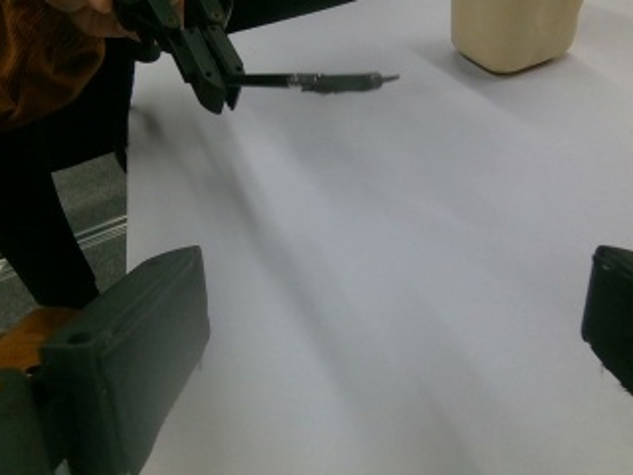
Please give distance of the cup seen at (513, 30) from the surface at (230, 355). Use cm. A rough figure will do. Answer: 30
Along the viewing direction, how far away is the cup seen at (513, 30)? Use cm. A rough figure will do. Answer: 31
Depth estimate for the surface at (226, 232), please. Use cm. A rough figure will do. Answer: 28
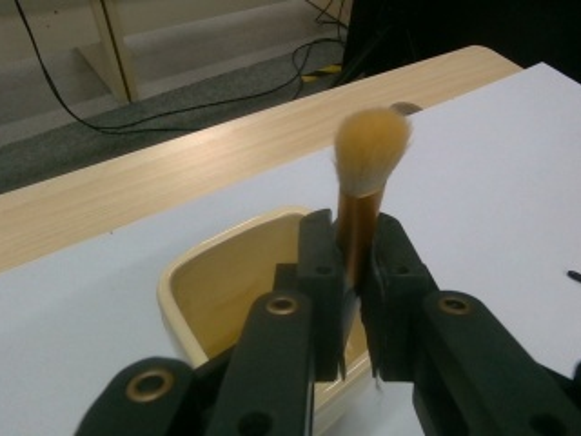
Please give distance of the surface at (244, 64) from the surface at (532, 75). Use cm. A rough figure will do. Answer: 142
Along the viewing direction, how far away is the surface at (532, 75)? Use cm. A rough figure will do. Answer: 52
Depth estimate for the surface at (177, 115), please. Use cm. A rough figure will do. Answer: 147
